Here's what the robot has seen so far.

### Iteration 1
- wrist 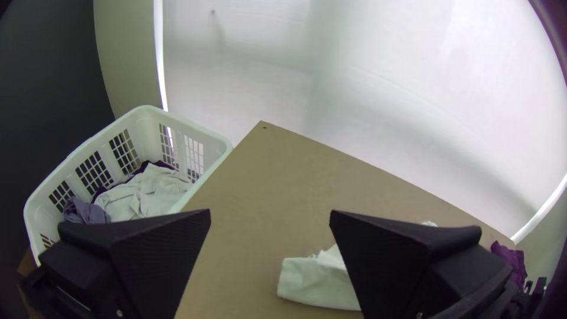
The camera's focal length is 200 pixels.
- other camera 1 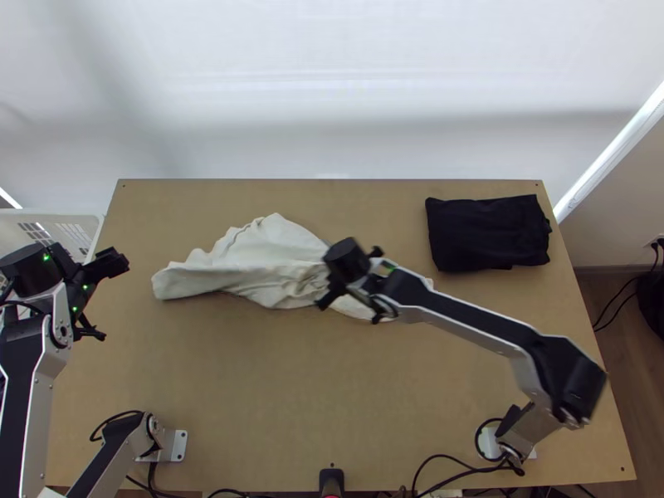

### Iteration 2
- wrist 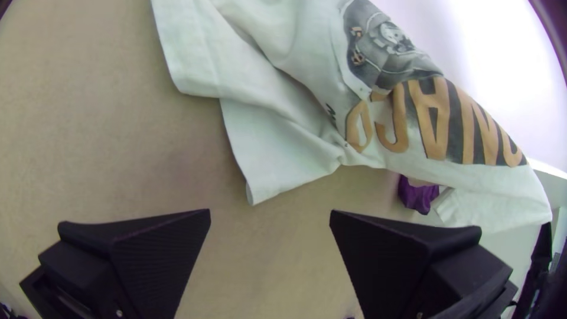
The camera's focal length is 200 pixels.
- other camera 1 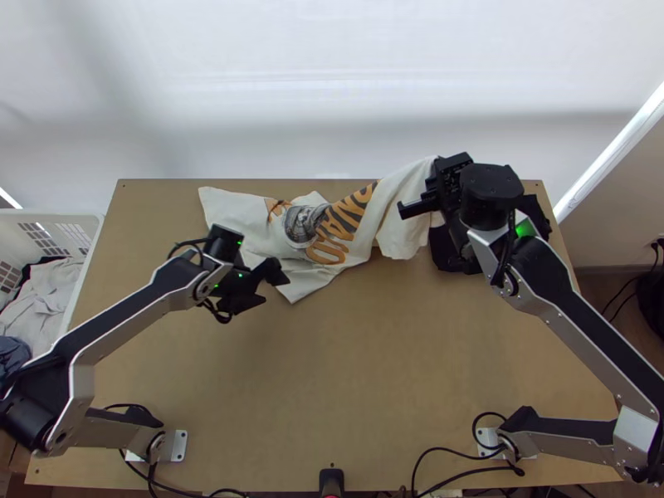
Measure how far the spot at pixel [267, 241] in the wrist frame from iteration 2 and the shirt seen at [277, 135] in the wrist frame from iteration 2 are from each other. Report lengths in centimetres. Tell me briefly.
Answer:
I get 11.3 centimetres.
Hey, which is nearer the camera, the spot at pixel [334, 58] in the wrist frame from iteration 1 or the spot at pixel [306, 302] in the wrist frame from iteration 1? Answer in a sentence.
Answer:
The spot at pixel [306, 302] in the wrist frame from iteration 1 is closer to the camera.
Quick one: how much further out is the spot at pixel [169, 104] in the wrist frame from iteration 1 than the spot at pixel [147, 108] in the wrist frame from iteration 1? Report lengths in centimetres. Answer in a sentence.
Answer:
The spot at pixel [169, 104] in the wrist frame from iteration 1 is 13.9 centimetres farther back.
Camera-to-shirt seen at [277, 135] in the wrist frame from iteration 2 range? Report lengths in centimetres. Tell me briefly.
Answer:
Approximately 18.0 centimetres.
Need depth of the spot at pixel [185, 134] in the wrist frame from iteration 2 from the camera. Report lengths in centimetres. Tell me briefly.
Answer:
Estimated at 14.8 centimetres.
